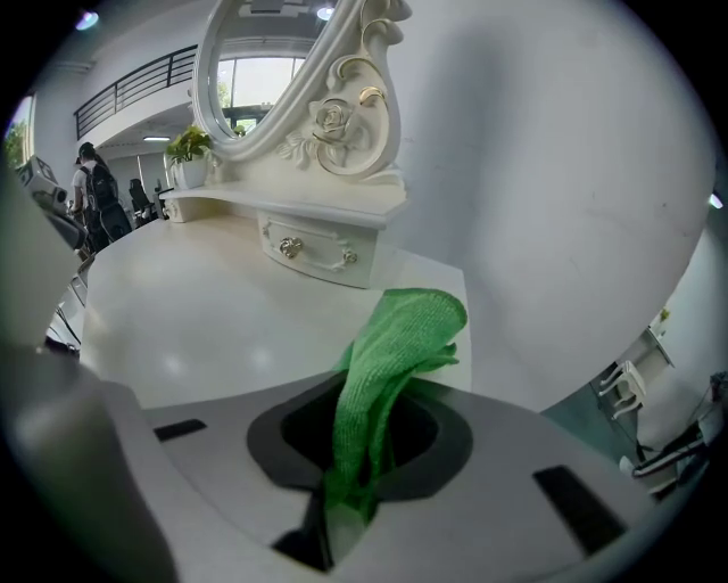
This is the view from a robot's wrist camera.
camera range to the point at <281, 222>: 0.178 m.
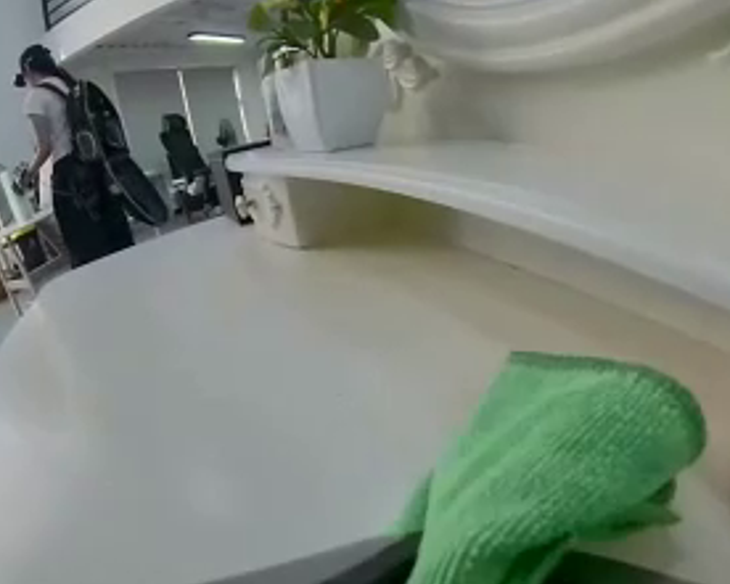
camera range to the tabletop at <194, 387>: 0.218 m.
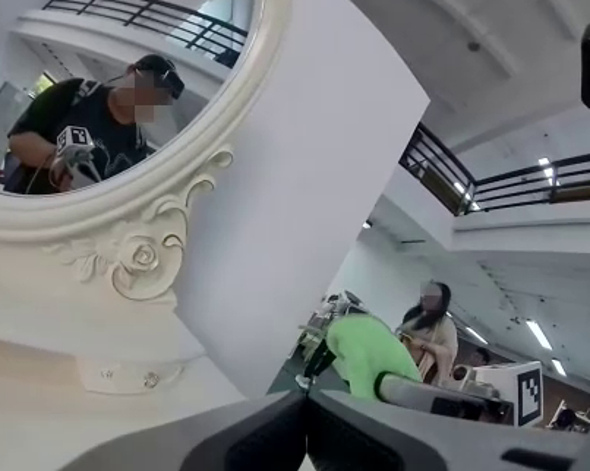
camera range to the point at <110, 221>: 0.270 m.
